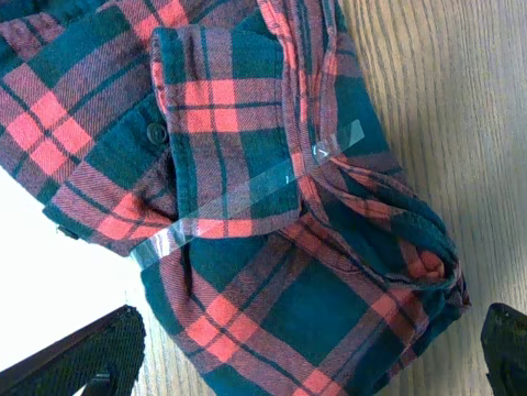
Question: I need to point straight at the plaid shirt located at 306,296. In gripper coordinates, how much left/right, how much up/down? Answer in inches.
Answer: Move 0.1 inches to the right and 2.7 inches down.

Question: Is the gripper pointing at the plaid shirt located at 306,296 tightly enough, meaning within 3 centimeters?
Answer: no

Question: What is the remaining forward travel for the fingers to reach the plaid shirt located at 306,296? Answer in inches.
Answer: The plaid shirt located at 306,296 is 3.5 inches ahead.

